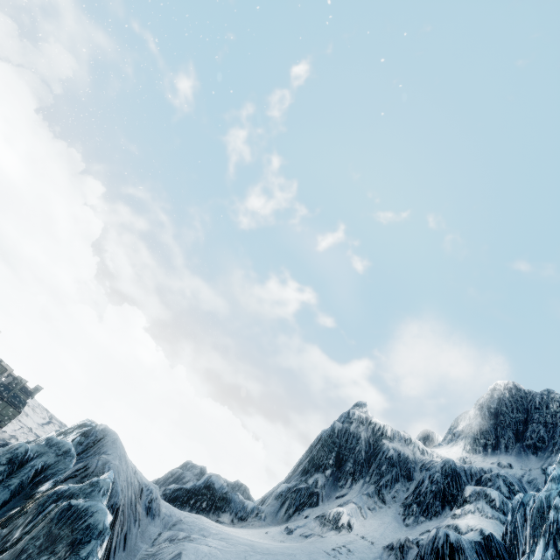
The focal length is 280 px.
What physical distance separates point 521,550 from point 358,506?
7716 millimetres

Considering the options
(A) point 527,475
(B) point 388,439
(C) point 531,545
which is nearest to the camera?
(C) point 531,545

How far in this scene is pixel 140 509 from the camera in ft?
27.3

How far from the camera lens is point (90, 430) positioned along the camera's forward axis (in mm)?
8273

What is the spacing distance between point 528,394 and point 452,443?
936 centimetres

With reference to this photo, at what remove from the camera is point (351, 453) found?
68.2ft

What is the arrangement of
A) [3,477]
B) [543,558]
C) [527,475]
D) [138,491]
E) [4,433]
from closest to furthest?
[3,477] < [543,558] < [138,491] < [527,475] < [4,433]

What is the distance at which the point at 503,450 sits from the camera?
70.5ft

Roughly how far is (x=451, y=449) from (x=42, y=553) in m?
27.8

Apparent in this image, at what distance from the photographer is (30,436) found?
122ft

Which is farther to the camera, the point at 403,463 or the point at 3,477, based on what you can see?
the point at 403,463

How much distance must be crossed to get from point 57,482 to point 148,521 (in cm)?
443

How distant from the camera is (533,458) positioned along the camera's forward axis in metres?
19.9

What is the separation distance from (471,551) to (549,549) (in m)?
4.12

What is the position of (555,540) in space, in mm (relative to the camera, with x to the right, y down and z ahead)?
(6976, 6599, 7098)

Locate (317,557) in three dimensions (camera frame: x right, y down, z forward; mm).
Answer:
(1461, 10914, 11000)

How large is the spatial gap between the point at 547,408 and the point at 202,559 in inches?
1175

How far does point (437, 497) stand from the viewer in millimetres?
15672

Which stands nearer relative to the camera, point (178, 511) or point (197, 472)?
point (178, 511)

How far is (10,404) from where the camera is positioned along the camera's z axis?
29172 millimetres

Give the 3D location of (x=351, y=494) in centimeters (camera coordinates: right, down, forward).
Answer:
(448, 1350, 1759)

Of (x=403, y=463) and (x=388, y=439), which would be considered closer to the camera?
(x=403, y=463)

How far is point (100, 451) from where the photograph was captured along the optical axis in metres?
7.74
